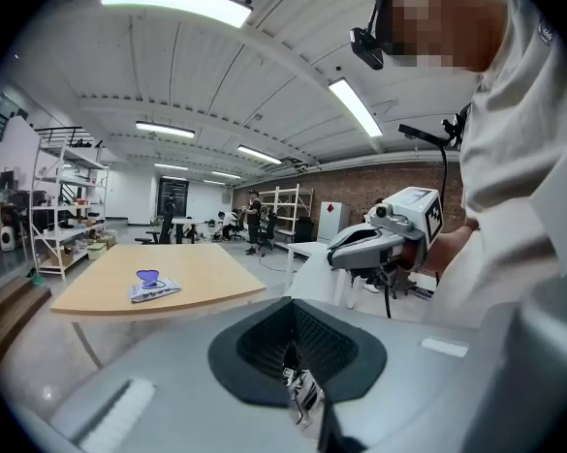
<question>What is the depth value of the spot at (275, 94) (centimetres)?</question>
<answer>Roughly 179 centimeters from the viewpoint.</answer>
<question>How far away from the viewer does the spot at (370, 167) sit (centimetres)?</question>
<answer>307 centimeters or so.</answer>
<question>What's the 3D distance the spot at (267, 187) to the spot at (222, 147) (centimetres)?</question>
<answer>They're about 249 centimeters apart.</answer>
